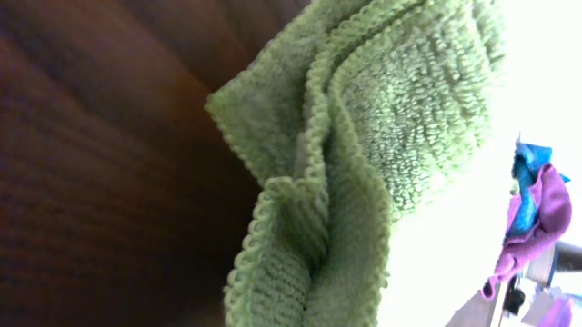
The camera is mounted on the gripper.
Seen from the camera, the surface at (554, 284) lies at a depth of 1.074 metres.
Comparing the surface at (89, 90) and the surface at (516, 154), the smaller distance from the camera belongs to the surface at (89, 90).
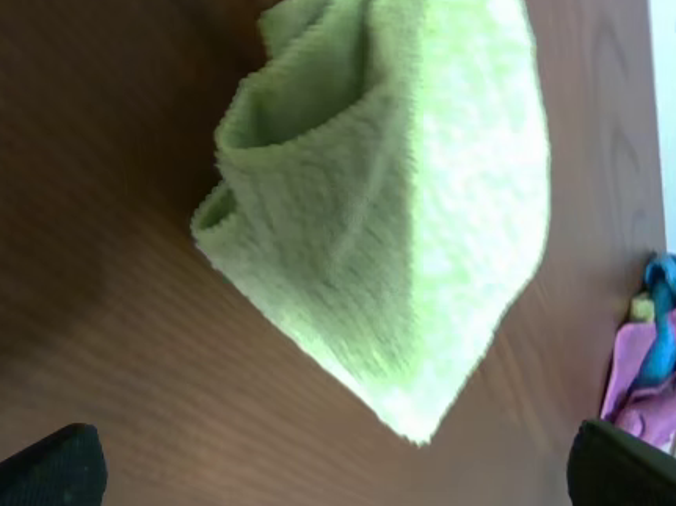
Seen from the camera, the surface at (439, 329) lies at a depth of 0.182 metres.
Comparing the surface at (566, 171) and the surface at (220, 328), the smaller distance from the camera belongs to the surface at (220, 328).
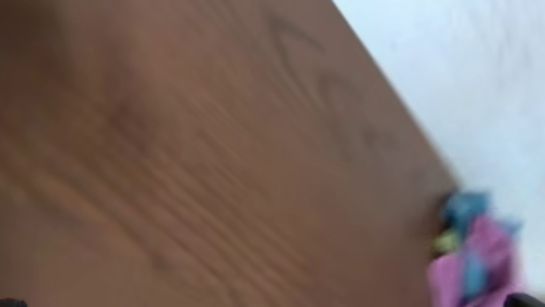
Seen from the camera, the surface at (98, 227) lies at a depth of 0.298 metres.
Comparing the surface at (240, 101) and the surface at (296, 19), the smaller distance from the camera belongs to the surface at (240, 101).
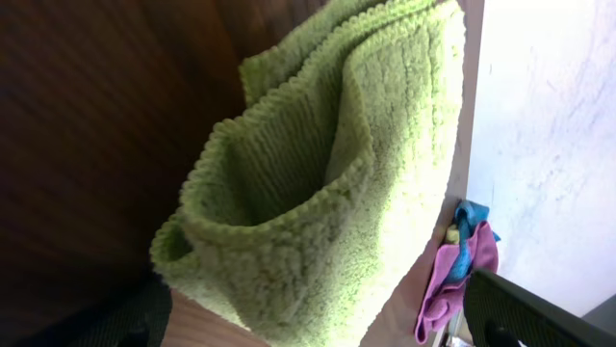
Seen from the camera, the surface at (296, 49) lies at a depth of 0.080 metres.
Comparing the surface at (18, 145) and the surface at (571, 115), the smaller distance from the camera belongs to the surface at (18, 145).
